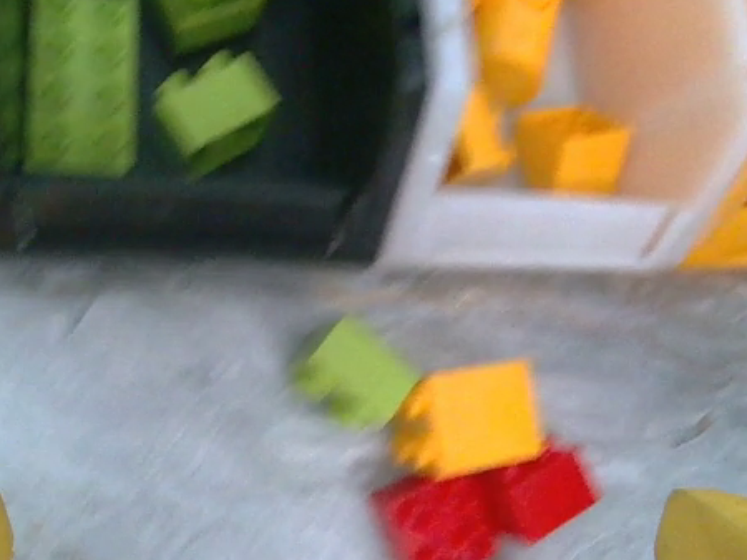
Assess: does a 17 cm forward motion of the gripper take the fingertips past the orange-yellow brick @ (470, 417)?
a: Yes b: No
a

Where the lime brick @ (354, 371) is the reference, is the orange-yellow brick @ (470, 417) right or left of it in the photo?
a: right b: left
a

